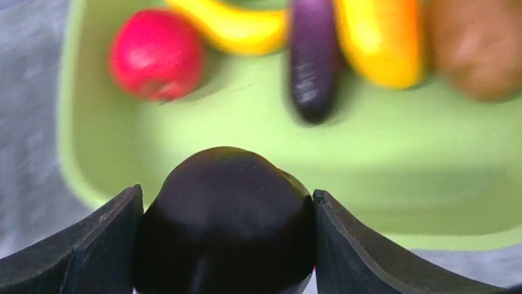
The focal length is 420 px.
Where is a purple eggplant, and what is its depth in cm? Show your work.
Position in the image: (311, 33)
Edge pixels: (289, 23), (334, 21)
Apparent span = sqrt((334 - 289)^2 + (23 - 21)^2) = 45 px
Actual span ≈ 3.3 cm
Distance = focal length * actual span / apparent span = 420 * 3.3 / 45 = 30.8 cm
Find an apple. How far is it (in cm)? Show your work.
Position in the image: (156, 54)
Edge pixels: (109, 54), (203, 54)
Apparent span = 203 - 109 = 94 px
Actual span ≈ 7.7 cm
Distance = focal length * actual span / apparent span = 420 * 7.7 / 94 = 34.4 cm
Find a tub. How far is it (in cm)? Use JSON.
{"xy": [83, 109], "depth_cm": 34.3}
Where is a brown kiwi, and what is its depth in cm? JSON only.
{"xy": [483, 38], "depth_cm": 26.0}
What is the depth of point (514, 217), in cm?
23.3
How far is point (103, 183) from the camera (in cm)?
32.6
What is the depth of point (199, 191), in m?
0.124
